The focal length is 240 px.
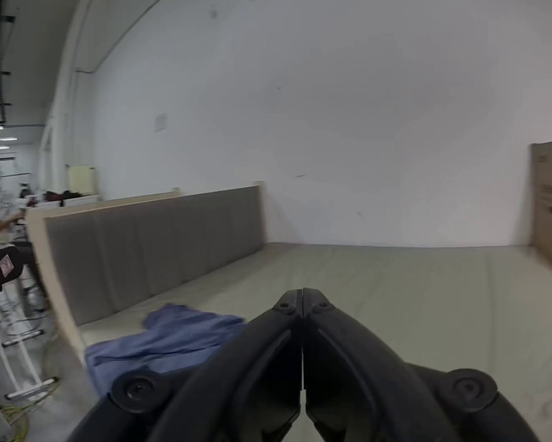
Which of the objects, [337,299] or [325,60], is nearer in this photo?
[337,299]

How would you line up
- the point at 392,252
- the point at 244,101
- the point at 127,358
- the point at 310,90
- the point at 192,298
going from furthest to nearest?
the point at 244,101
the point at 310,90
the point at 392,252
the point at 192,298
the point at 127,358

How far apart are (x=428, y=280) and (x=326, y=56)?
3.992ft

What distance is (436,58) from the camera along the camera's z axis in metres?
0.78

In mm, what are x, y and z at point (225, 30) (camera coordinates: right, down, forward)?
(-431, -1422, 1390)

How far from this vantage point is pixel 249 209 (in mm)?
1342

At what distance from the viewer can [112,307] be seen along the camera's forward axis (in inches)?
27.04

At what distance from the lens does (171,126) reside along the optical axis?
1.86 meters

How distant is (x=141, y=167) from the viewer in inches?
89.43

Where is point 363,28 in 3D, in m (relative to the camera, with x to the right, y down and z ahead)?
(0.451, -1.025, 0.926)

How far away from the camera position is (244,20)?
1.29 m

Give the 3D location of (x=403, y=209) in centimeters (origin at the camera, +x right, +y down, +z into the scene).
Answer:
(62.9, -4.8, 105.9)

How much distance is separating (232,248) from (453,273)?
100.5 cm

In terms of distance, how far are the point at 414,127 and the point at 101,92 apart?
173.44 inches

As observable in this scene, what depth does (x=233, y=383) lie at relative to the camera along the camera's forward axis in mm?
56

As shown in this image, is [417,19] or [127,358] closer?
[127,358]

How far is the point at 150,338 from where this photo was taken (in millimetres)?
534

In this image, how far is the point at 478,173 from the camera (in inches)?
32.29

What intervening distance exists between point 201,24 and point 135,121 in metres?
1.31

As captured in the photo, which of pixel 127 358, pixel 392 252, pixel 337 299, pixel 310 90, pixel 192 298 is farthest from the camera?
pixel 310 90

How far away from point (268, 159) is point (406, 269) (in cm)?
98.9

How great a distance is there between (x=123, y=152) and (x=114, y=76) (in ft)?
4.29

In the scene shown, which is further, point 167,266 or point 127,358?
point 167,266
